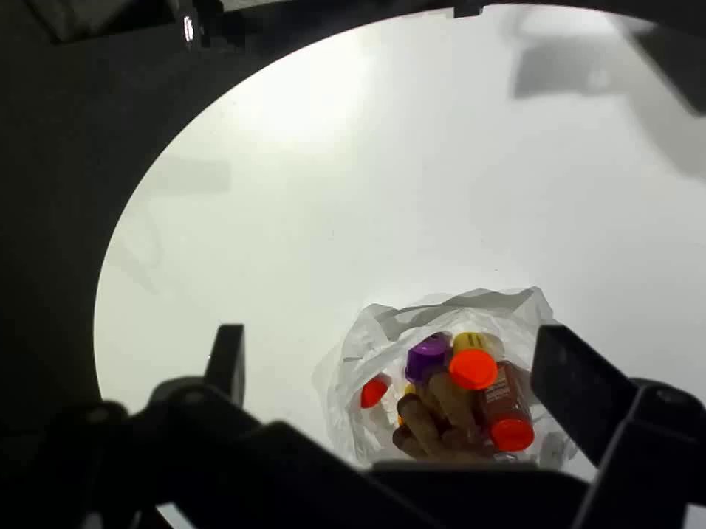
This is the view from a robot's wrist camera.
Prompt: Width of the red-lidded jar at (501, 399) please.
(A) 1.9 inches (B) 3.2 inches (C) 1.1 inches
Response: (A) 1.9 inches

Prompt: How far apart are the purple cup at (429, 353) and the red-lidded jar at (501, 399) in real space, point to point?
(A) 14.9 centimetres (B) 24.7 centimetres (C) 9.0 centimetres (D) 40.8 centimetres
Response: (C) 9.0 centimetres

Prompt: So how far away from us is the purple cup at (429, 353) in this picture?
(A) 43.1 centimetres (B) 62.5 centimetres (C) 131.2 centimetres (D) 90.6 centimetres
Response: (B) 62.5 centimetres

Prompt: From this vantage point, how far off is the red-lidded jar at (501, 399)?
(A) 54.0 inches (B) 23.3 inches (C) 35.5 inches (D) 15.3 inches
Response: (B) 23.3 inches

